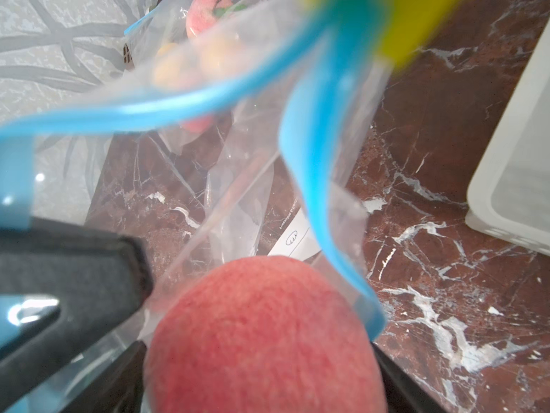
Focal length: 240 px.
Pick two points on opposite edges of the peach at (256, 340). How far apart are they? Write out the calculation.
Physical size ≈ 6.8 cm
Opposite edges: (152, 340), (369, 340)
Size in pixels = 369 − 152 = 217 px
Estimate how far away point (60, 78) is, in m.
0.478
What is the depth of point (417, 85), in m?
0.239
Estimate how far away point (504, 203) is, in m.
0.193
